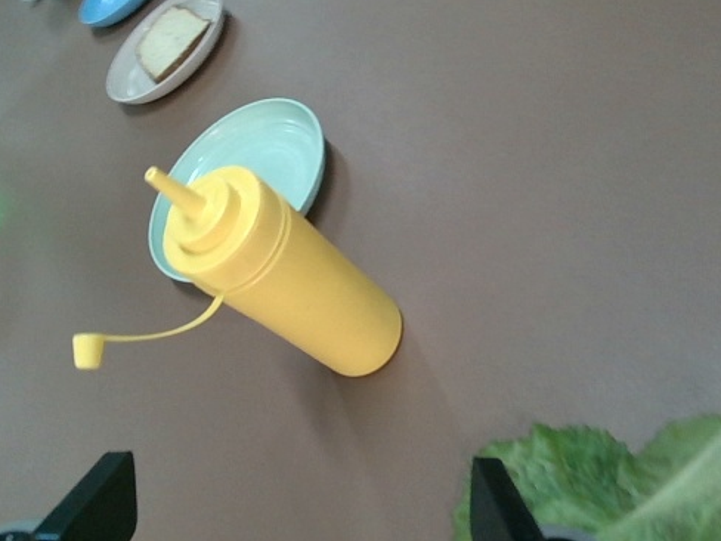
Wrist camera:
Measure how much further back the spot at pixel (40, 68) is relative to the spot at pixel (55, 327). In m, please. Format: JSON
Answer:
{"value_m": 0.414}
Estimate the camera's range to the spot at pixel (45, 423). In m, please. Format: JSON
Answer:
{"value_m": 0.531}
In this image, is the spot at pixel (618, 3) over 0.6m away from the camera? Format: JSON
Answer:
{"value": false}
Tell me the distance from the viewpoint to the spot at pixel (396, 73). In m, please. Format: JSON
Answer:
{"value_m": 0.518}
